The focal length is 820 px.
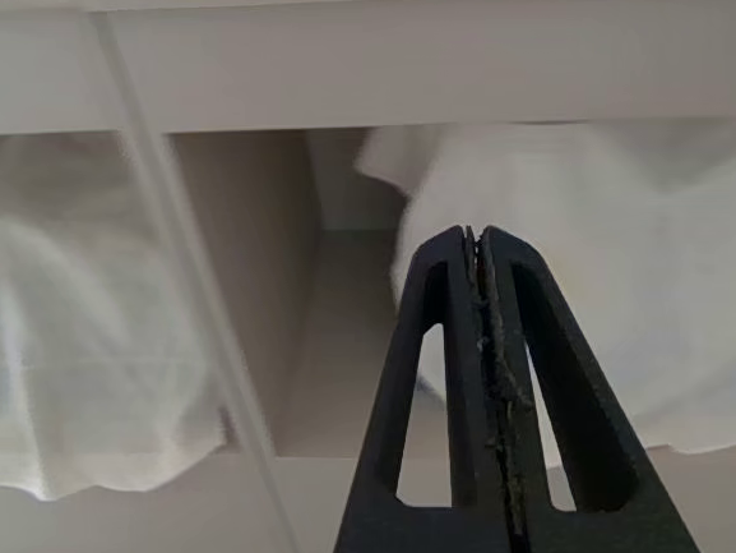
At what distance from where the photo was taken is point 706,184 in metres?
0.664

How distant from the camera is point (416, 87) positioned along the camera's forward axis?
516mm

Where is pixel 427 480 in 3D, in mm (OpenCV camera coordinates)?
(58, 194, 786)

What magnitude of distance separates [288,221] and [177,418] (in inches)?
9.27

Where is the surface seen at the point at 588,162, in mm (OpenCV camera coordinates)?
(179, -92, 667)

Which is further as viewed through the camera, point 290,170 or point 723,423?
point 290,170

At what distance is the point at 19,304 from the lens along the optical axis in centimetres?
82.0

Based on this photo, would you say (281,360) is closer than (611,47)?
No

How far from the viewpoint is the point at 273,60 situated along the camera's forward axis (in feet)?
1.684

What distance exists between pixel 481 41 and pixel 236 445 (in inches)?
20.15

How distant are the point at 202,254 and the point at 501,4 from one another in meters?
0.303

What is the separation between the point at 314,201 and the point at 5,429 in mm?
423

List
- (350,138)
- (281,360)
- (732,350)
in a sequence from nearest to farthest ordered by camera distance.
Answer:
(732,350) → (281,360) → (350,138)

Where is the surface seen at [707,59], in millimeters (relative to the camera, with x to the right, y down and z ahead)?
(199, -127, 479)

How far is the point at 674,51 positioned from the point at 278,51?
0.234 m

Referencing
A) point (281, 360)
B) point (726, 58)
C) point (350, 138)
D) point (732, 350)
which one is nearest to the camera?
point (726, 58)

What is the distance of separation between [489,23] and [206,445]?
0.533 m

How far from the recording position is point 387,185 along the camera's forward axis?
1015 mm

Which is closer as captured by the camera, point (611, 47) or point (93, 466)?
point (611, 47)

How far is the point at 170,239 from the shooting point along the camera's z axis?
24.91 inches

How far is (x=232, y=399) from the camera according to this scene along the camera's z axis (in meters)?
0.772

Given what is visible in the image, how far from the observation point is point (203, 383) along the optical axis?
2.760ft

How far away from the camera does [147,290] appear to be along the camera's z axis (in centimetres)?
82.3
